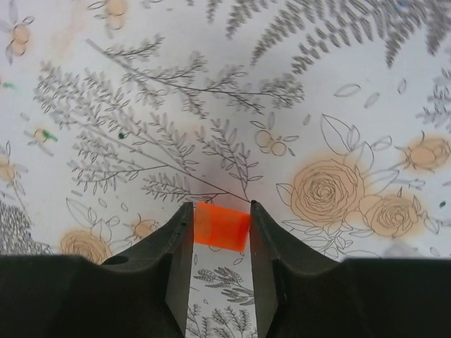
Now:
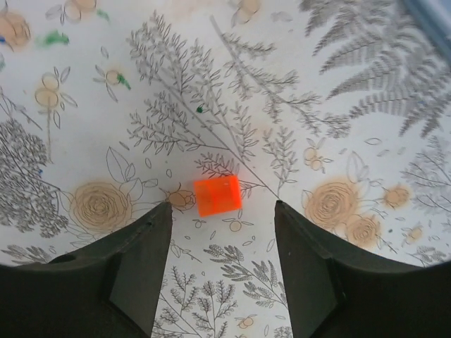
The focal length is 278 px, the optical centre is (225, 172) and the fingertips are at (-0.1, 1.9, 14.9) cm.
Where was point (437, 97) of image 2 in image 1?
out of view
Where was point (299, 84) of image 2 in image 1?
[208, 63]
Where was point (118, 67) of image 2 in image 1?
[39, 125]
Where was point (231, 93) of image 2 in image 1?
[142, 106]
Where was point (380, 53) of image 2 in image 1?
out of view
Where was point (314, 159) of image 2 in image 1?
[272, 143]
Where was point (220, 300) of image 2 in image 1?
[238, 328]
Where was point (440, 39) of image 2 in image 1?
out of view
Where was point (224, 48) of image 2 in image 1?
[113, 64]
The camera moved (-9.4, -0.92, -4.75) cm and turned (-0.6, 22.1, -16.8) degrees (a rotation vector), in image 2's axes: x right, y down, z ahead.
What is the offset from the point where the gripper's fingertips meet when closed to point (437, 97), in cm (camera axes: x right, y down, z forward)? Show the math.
In image 1: out of view, so can't triangulate
Estimated depth ≈ 19.8 cm
Right of the camera ≈ 15.4 cm
Down from the camera ≈ -5.4 cm
Offset = (right, down, depth) - fingertips = (15.4, -5.4, 19.8) - (-0.1, 1.9, 14.9) = (15.5, -7.3, 4.9) cm
Between the fingers? no
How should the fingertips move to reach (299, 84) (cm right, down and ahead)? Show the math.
In image 1: (208, 63)
Lens distortion: small
Corrected for the turn = (208, 63) rotated by (0.6, -22.1, 16.8) degrees = (131, 34)
Parallax in x = 131 - 299 = -168 px
Pixels from centre = 131 - 225 = -94 px
Depth = (focal length × move right - pixels from centre × move ahead) / parallax = (278 × (-9.4) - (-94) × (-4.75)) / (-168) = (-2613.2 - 446.5) / (-168) = -3059.7 / (-168) = 18.2 cm
Right of the camera = (x - centre x) × depth / focal length = (299 - 225) × 18.2 / 278 = 4.8 cm
Down from the camera = (y - centre y) × depth / focal length = (84 - 172) × 18.2 / 278 = -5.8 cm
Offset = (right, down, depth) - fingertips = (4.8, -5.8, 18.2) - (-0.1, 1.9, 14.9) = (4.9, -7.7, 3.3) cm
Between the fingers? no
